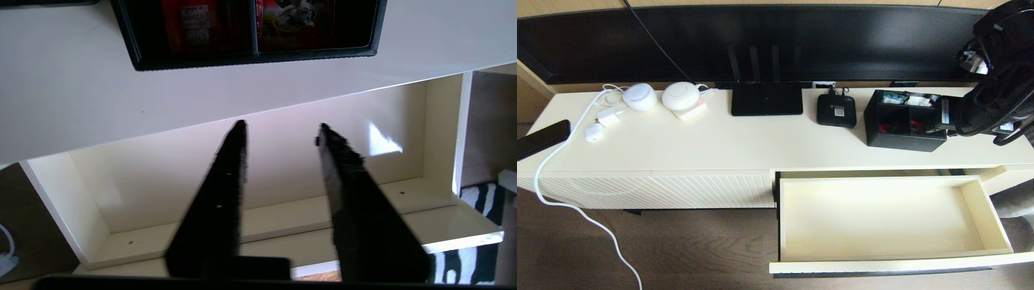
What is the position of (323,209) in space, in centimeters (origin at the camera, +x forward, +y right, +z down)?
(39.8, 9.7, 9.8)

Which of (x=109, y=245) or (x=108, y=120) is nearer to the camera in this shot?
(x=108, y=120)

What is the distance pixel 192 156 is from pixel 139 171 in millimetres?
88

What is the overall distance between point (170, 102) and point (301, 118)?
190mm

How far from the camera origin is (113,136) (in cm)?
24.5

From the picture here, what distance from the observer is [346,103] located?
0.357 metres

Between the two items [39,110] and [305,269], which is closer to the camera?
[39,110]

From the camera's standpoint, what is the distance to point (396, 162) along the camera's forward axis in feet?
1.307

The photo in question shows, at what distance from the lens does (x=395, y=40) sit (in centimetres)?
22.4

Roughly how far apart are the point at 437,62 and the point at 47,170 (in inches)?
18.36

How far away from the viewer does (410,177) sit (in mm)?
409

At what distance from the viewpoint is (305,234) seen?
0.375 m

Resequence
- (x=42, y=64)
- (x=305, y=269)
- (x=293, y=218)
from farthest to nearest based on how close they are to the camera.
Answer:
1. (x=293, y=218)
2. (x=305, y=269)
3. (x=42, y=64)

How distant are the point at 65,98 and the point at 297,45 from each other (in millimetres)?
208

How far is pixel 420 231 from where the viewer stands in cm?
33.0

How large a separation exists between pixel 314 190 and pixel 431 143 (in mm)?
181

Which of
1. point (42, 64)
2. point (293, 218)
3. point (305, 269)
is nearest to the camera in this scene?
point (42, 64)

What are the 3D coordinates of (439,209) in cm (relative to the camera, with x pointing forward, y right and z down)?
(35.2, 24.7, 8.8)

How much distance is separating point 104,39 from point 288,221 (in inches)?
12.54

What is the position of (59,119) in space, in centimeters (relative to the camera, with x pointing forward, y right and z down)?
(23.6, -18.5, -2.4)

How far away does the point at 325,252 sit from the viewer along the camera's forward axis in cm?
33.8

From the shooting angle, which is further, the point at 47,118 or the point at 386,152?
the point at 386,152

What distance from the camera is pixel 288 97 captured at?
24.0 centimetres
